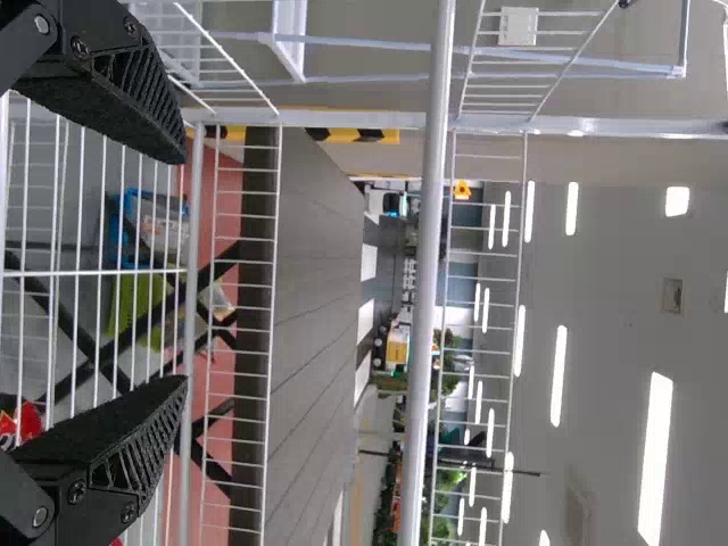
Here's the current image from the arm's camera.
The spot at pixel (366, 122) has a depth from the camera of 49.3 cm.
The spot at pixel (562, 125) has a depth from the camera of 46.5 cm.
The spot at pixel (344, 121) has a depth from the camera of 49.5 cm.
